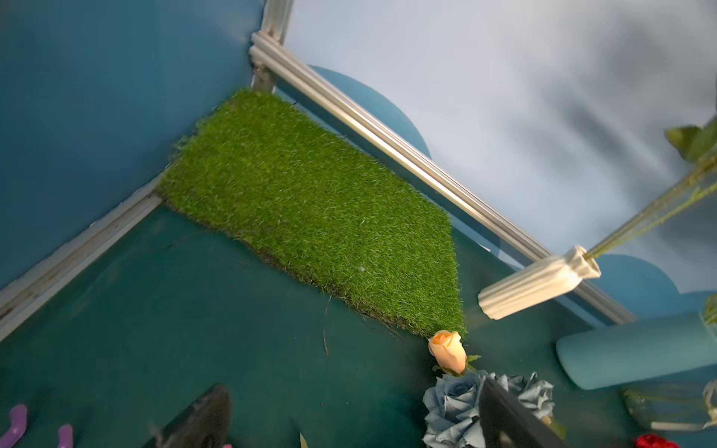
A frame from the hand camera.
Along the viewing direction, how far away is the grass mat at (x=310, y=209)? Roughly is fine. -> 368 mm.
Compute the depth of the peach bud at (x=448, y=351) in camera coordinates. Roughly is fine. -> 332 mm.
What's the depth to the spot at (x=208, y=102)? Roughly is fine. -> 366 mm.
